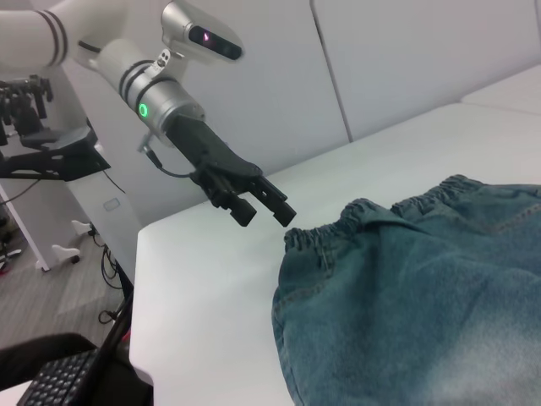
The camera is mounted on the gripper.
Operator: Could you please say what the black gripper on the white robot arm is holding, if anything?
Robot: Nothing; it is empty
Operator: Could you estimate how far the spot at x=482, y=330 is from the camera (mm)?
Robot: about 347 mm
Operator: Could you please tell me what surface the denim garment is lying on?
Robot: A white tabletop
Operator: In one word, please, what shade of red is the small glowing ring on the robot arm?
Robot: Green
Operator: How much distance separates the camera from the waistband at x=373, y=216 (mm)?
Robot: about 519 mm
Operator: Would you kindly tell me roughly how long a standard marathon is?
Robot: About 42 kilometres
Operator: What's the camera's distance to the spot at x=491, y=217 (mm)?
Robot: about 486 mm
